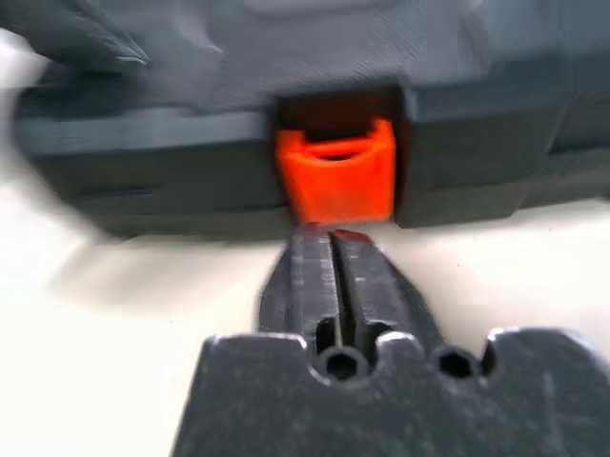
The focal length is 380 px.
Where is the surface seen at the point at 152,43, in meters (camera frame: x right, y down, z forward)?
(-0.049, -0.060, 0.121)

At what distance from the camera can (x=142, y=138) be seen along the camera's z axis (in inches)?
4.02

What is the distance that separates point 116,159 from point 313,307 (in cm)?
7.5

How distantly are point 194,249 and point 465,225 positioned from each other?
0.099 meters

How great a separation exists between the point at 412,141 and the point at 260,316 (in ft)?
0.198

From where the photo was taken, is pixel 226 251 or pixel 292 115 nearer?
pixel 292 115

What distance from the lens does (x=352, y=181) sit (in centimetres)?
10.1

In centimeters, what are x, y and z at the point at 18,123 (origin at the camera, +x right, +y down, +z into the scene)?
(-8.5, -3.2, 11.1)

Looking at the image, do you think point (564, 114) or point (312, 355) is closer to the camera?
point (312, 355)

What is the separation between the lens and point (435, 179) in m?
0.108

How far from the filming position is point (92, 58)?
0.111 metres

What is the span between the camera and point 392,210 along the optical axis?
12.0 centimetres

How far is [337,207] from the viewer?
10.6 cm

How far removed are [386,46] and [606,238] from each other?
93mm

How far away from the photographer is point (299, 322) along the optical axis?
0.064m

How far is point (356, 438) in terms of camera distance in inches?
1.86

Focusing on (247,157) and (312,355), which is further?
(247,157)
